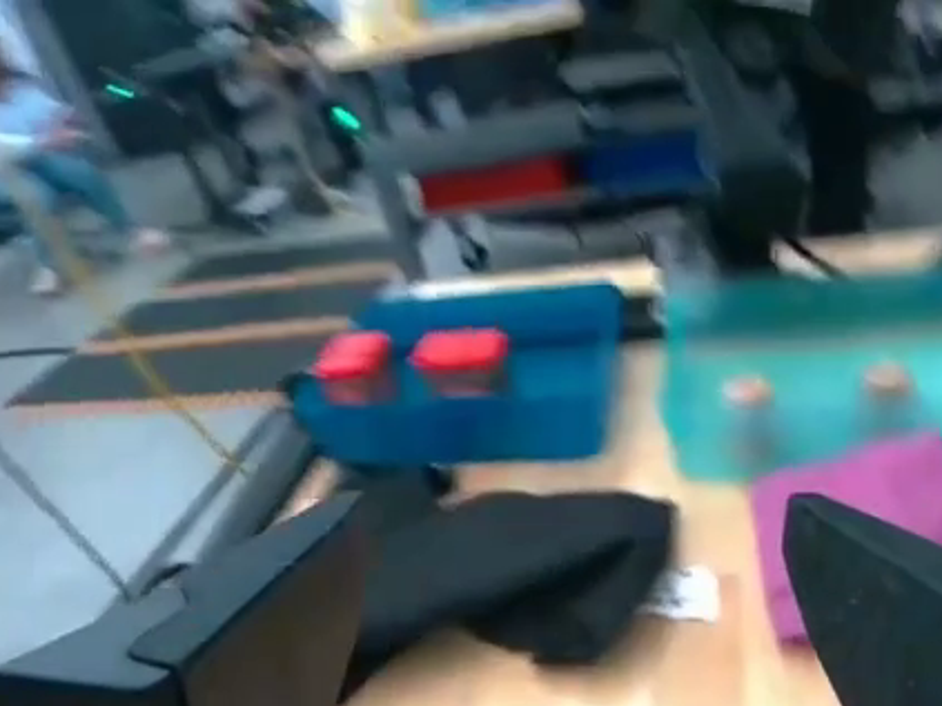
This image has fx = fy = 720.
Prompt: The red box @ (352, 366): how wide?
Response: 5.9 centimeters

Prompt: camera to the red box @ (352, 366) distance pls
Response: 58.5 centimeters

